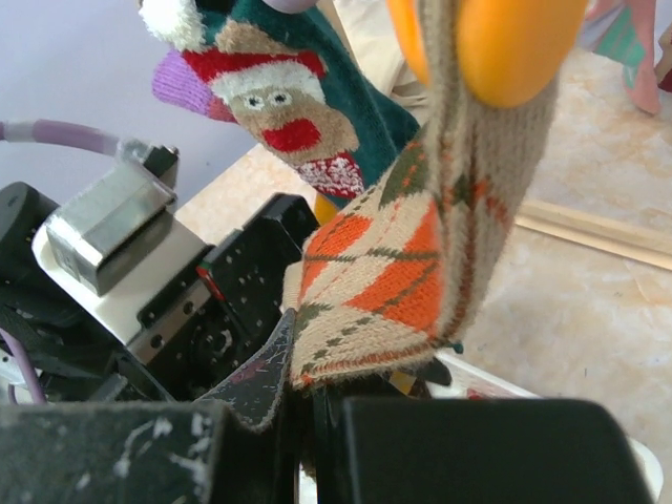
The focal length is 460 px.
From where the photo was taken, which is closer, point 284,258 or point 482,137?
point 482,137

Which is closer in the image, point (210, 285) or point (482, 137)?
point (482, 137)

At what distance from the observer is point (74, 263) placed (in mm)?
162

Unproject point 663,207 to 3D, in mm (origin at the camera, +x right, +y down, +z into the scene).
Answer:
(325, -44, 455)

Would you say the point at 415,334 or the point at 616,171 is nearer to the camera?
the point at 415,334

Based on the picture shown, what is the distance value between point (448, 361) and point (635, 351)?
0.561 feet

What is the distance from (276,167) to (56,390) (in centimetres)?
51.5

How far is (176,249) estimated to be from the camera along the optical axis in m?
0.197

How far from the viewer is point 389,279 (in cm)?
9.6

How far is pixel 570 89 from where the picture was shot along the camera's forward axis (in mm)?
572

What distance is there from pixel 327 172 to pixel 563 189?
422mm

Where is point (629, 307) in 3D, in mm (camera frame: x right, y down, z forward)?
(270, 51, 420)

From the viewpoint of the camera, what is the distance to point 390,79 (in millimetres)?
602

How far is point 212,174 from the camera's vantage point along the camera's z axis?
819 millimetres

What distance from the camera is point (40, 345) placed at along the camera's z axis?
22.5 centimetres

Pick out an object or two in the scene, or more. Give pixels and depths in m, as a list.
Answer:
- beige-orange argyle sock [383, 274]: 0.098 m
- orange peg [509, 47]: 0.055 m
- teal reindeer sock [299, 105]: 0.147 m

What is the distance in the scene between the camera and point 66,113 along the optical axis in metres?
0.632

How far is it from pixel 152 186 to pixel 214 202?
58.1 centimetres
